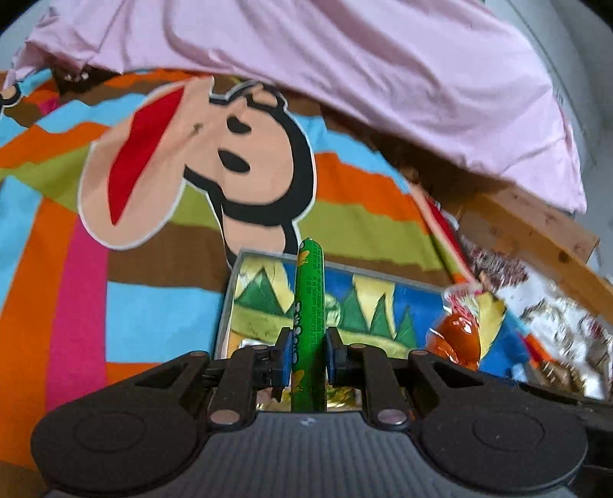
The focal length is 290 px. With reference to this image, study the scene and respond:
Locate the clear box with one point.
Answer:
(230, 291)

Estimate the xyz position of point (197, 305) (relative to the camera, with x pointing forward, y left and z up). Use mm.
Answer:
(206, 86, -30)

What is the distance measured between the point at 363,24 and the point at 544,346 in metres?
0.676

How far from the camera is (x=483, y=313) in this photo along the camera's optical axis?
1.118 feet

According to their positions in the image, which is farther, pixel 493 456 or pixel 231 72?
pixel 231 72

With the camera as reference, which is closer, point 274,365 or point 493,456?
point 493,456

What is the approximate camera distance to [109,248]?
0.189 meters

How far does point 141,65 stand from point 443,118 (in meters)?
0.621

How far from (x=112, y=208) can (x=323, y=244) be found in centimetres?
23.6

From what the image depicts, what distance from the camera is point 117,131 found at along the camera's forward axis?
210mm

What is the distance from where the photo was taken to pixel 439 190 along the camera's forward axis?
74.2cm

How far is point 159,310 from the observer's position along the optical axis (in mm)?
185

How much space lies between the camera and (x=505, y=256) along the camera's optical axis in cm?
48.4

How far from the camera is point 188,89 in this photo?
0.311 m

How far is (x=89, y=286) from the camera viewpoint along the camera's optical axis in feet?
0.527

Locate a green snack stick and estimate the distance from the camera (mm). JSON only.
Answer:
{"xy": [308, 307], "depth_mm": 146}

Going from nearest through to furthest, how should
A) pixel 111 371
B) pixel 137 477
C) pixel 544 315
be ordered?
1. pixel 137 477
2. pixel 111 371
3. pixel 544 315

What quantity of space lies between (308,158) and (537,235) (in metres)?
0.517

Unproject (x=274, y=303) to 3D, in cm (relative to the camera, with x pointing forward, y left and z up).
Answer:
(26.8, 3.4, -3.5)
